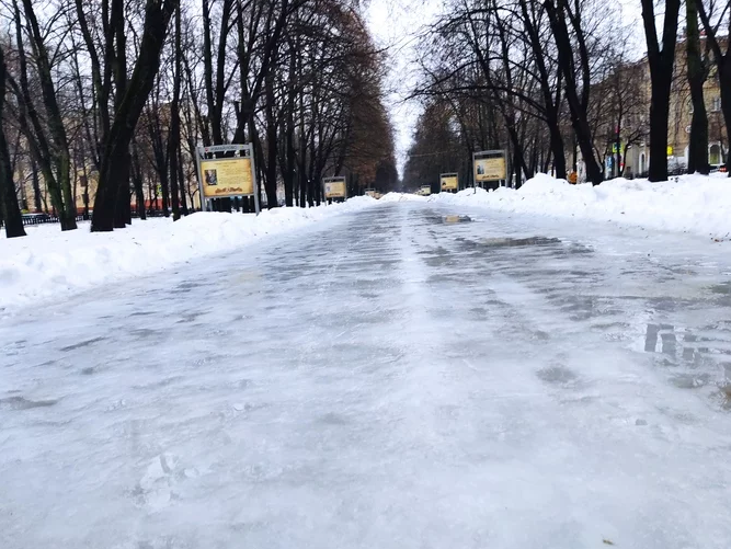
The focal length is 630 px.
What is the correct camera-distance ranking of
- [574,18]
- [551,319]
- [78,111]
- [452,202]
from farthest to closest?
[452,202]
[78,111]
[574,18]
[551,319]

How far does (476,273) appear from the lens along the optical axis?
741cm

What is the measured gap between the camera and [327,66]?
22993 mm

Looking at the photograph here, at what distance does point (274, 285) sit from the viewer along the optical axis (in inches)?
297

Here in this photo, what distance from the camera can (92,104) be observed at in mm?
31471

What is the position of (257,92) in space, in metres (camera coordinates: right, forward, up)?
(-4.22, 24.32, 7.06)

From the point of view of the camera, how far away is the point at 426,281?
7.02 meters

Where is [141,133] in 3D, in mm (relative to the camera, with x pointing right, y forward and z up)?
(-14150, 39598, 8943)

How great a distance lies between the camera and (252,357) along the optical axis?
4153mm

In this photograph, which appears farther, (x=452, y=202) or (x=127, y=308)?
(x=452, y=202)

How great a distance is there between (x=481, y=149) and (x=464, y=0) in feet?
100

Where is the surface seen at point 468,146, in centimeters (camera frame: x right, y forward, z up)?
(855, 5197, 1064)

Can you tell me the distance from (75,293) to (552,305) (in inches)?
220

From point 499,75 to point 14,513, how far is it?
1236 inches

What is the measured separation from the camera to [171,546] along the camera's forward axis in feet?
6.65

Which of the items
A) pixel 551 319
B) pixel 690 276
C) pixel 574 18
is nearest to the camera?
pixel 551 319

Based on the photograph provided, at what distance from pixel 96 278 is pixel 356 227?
12.1 m

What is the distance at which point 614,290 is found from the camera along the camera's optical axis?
5.81 metres

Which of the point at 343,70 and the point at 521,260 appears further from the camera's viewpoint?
the point at 343,70

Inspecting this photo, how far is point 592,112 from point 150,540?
156ft

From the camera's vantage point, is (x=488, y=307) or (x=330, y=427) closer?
(x=330, y=427)

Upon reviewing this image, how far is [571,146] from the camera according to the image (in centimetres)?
5342

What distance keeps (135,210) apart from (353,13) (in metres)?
65.5
